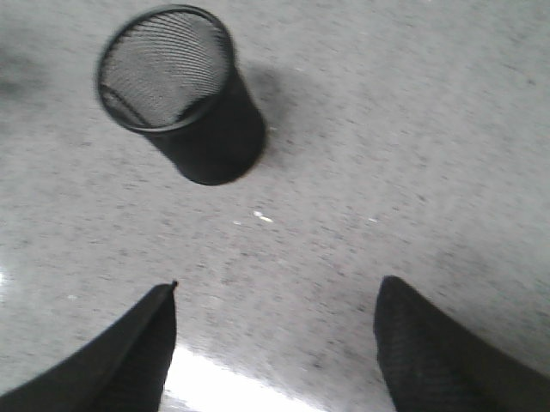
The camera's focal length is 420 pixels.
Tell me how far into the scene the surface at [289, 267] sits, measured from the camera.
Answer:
Roughly 29.7 cm from the viewpoint.
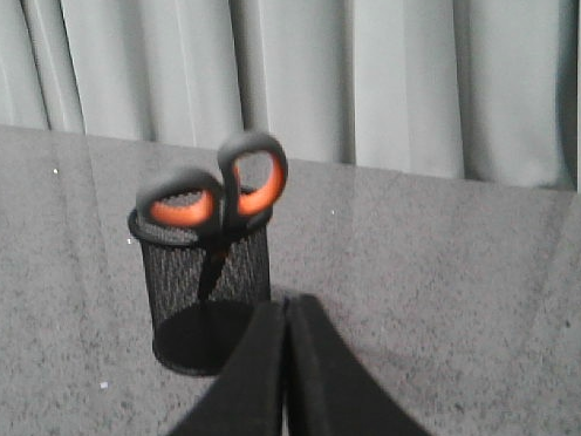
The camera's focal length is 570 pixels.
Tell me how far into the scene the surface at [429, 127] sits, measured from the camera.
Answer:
Roughly 65.5 cm from the viewpoint.
